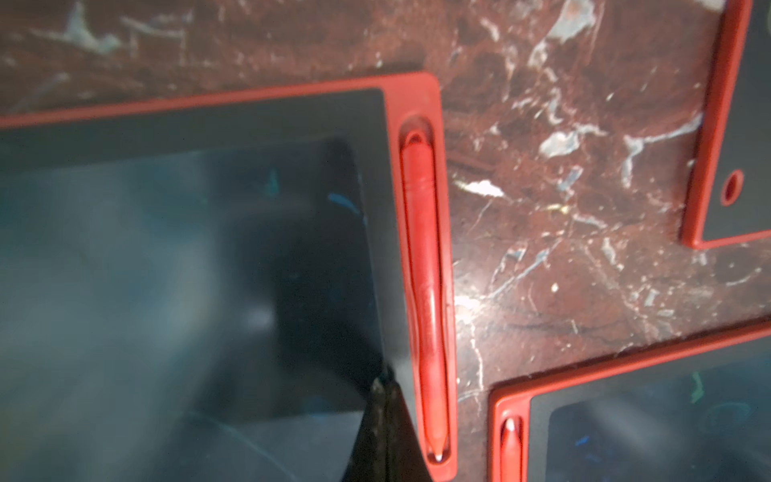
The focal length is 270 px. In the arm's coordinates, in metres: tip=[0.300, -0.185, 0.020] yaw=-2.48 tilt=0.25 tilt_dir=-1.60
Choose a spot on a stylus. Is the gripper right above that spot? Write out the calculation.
Stylus: pixel (423, 266)
Spot straight below the gripper: (383, 386)
Offset right in the image ≈ 0.012 m
Offset up in the image ≈ 0.044 m
Image right, in the arm's axes = (cos(yaw), sin(yaw)) = (cos(-2.48), sin(-2.48)) = (-0.789, -0.614)
Image up, in the arm's axes = (-sin(yaw), cos(yaw)) = (0.614, -0.789)
Move = offset right · image right + offset up · image up = 0.012 · (-0.789, -0.614) + 0.044 · (0.614, -0.789) = (0.018, -0.042) m
Goal = tip + move = (0.300, -0.185) + (0.018, -0.042) = (0.318, -0.227) m
Distance to move = √(0.018² + (-0.042)²) = 0.046 m
Lined up (within 0.02 m)? 0.046 ≥ 0.02, so no
